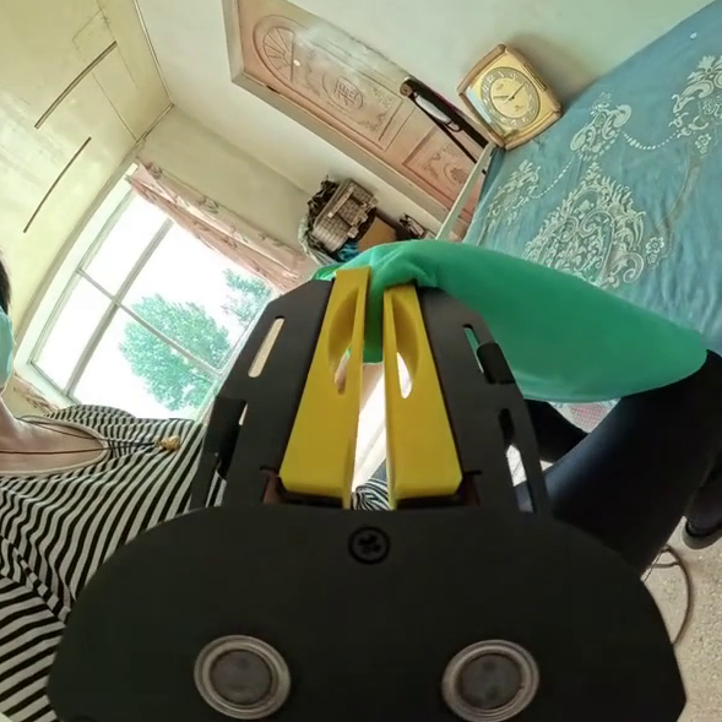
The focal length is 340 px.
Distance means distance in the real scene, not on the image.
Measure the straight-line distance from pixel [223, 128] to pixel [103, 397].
Roughly 3.62 meters.

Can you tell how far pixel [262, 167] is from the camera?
It's 3.46 meters away.

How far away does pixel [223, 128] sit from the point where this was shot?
Pixel [223, 128] sits about 3.11 meters away.

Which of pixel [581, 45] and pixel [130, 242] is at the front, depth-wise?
Closer: pixel [581, 45]

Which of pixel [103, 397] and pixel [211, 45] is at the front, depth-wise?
Pixel [211, 45], it seems.

